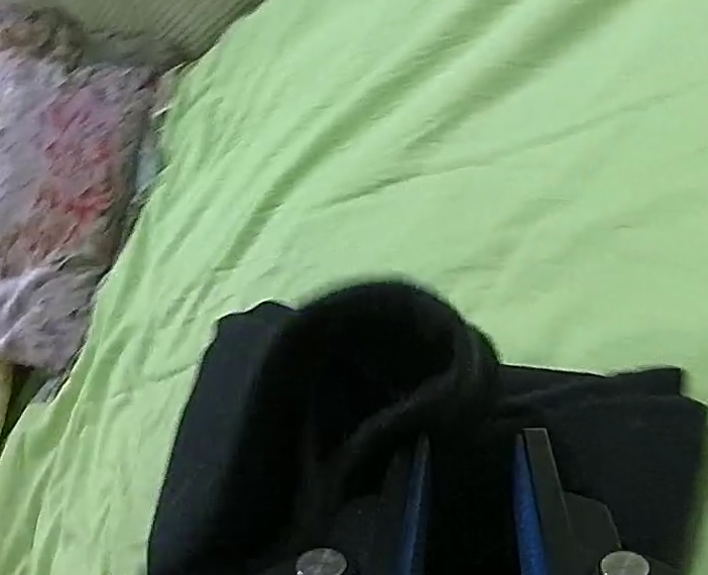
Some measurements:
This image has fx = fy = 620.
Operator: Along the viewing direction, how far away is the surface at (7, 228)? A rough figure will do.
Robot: Roughly 63 cm.
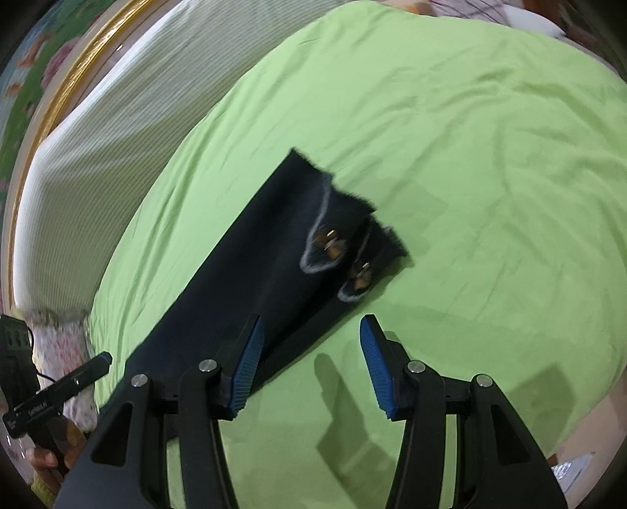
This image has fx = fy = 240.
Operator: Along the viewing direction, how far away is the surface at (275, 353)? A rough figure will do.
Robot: Roughly 17 cm.
